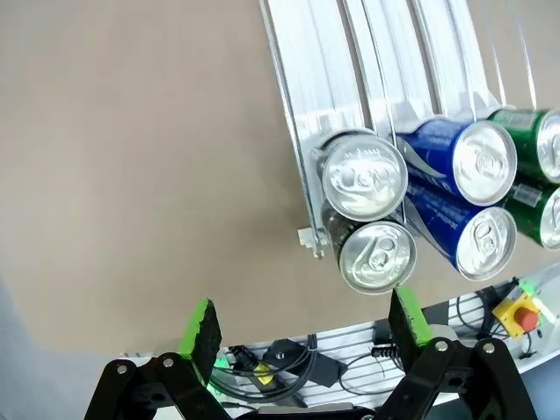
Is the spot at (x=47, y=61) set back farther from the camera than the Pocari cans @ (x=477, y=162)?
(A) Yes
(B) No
A
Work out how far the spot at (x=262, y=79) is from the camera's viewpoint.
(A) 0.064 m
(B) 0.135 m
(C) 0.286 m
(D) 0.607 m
C
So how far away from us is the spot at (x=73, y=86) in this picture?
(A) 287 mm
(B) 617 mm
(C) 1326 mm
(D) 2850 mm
A
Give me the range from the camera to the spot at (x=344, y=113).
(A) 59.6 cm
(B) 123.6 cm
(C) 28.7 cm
C
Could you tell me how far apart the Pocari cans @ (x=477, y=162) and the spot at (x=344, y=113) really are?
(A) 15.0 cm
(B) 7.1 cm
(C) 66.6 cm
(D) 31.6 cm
A
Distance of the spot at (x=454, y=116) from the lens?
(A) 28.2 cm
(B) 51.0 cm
A
